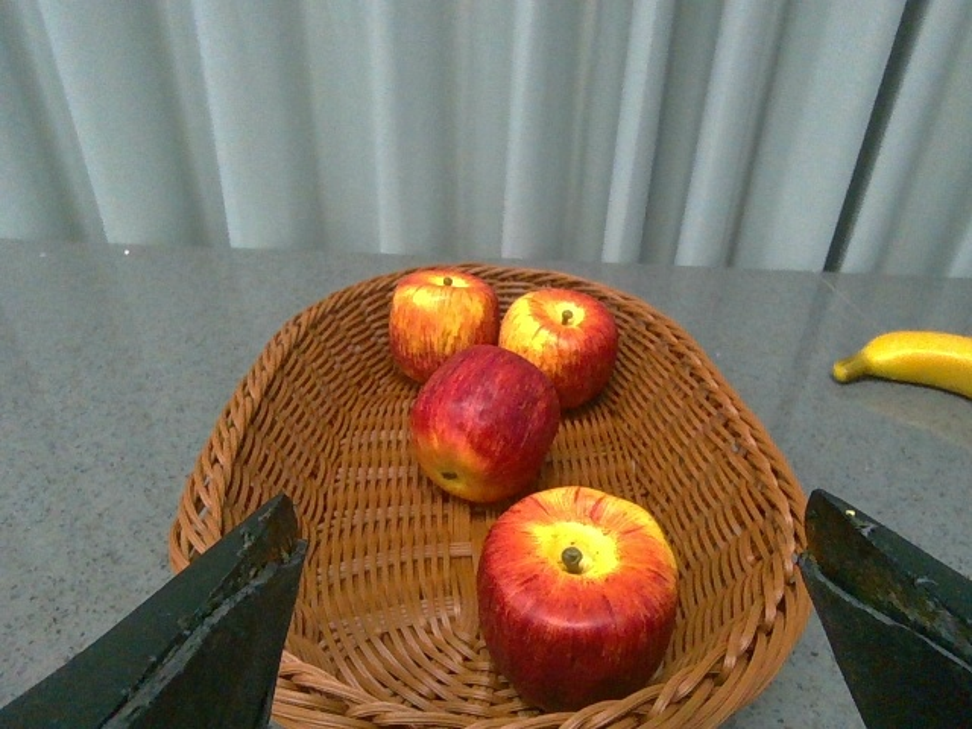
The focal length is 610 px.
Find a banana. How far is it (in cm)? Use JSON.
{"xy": [919, 357], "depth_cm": 43.0}
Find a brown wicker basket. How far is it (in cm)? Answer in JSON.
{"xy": [386, 652], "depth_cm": 22.8}
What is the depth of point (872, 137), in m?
0.594
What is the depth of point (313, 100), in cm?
61.3
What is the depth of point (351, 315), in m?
0.390
